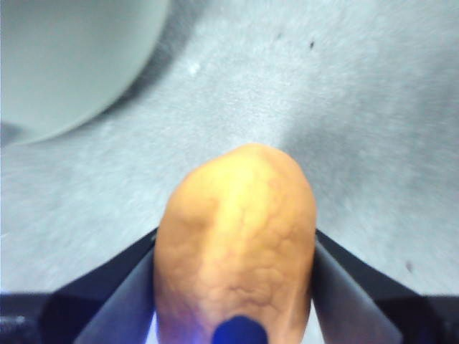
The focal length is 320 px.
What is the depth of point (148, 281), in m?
0.102
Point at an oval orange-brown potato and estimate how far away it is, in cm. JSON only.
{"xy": [234, 247], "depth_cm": 8.5}
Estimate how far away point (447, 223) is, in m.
0.213
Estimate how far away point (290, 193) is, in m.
0.099
